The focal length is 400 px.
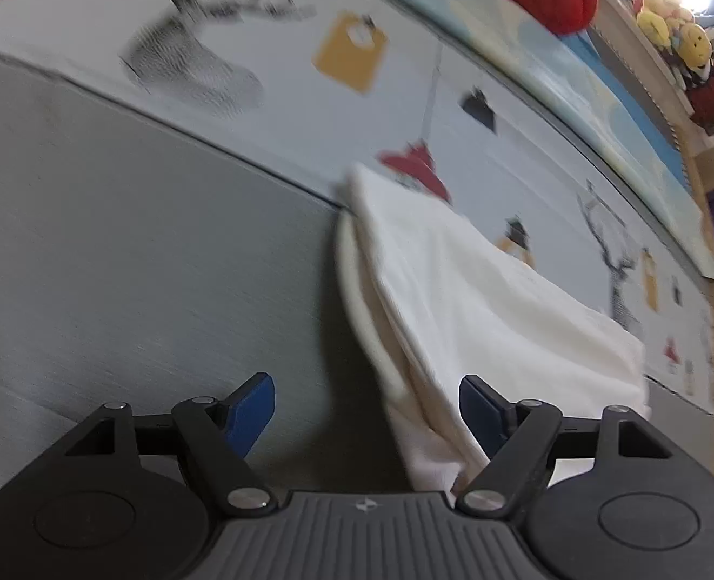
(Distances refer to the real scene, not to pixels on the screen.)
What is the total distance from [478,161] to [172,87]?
0.988 feet

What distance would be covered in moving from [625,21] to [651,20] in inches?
4.28

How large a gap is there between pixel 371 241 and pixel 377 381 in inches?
3.72

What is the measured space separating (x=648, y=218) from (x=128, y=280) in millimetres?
853

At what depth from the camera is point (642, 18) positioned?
0.828 meters

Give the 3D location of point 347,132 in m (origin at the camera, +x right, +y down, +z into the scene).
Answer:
(-0.008, -0.129, 0.315)

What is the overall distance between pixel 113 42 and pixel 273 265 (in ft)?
0.743

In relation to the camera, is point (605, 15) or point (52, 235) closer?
point (52, 235)

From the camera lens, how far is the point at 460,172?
372 mm

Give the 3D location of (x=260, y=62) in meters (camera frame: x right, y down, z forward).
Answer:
(-0.082, -0.187, 0.290)

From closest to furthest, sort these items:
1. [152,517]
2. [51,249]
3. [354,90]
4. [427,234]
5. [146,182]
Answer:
[152,517], [51,249], [146,182], [427,234], [354,90]

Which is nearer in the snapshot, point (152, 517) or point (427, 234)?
point (152, 517)

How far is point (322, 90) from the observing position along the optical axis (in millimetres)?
314

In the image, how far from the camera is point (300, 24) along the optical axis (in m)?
0.323

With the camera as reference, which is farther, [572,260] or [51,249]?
[572,260]

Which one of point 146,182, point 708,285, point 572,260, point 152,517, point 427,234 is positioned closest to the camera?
point 152,517

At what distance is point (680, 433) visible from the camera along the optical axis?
535 mm

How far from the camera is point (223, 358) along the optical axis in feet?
0.743

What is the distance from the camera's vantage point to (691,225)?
0.826 m

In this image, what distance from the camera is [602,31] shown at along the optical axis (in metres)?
0.905

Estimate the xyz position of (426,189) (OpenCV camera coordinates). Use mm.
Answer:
(61, -88, 342)

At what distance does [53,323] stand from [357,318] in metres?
0.186

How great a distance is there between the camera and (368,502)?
0.061 m
